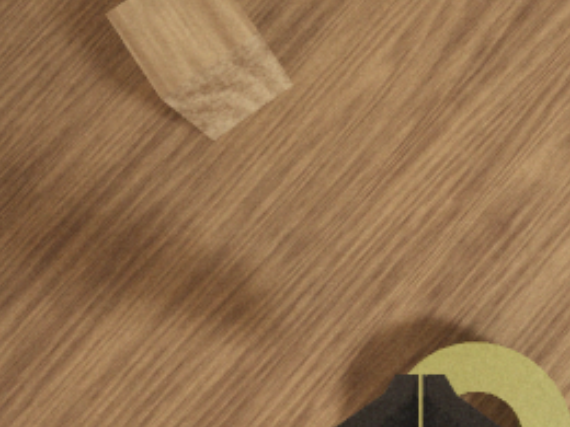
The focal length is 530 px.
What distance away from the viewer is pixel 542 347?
0.190 m

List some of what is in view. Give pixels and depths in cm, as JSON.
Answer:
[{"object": "block", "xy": [200, 47], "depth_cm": 21.5}]

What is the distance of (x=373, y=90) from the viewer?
237 mm

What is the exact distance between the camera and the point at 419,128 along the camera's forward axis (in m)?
0.227

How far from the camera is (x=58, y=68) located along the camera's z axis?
0.290 m

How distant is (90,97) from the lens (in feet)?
0.923

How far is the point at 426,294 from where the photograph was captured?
210 millimetres

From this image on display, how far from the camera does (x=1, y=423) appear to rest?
25.7 centimetres

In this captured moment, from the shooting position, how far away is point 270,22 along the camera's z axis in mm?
261
